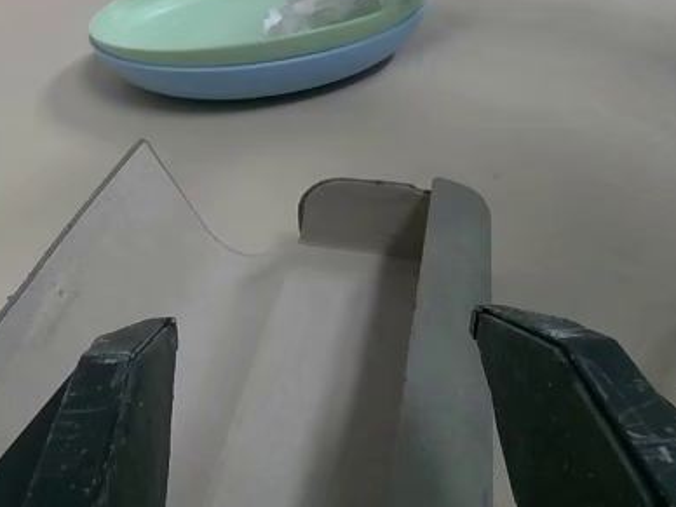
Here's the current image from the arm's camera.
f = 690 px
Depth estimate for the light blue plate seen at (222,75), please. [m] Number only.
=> 0.328
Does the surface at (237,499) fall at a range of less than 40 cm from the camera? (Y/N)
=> Y
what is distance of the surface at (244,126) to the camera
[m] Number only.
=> 0.316
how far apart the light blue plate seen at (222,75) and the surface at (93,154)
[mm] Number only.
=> 73
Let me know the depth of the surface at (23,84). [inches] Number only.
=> 15.6
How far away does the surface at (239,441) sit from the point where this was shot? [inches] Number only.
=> 6.7
